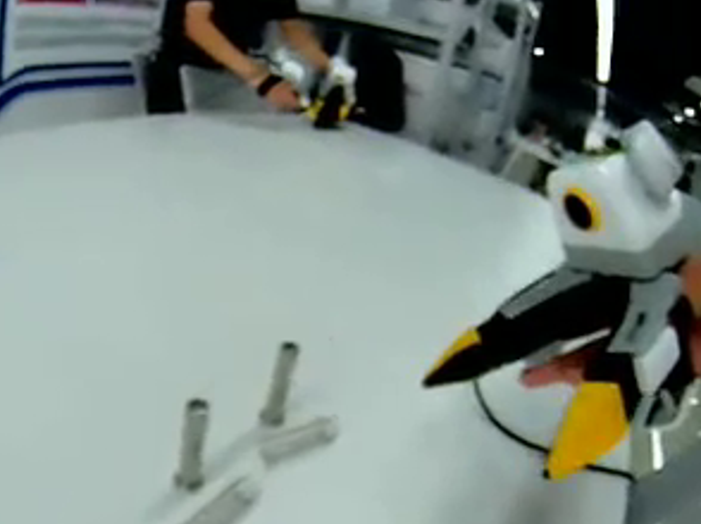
which nearer pixel 480,215 or pixel 268,360	pixel 268,360
viewer distance to pixel 13,217 (m)	0.50
depth at pixel 482,287 (m)	0.65
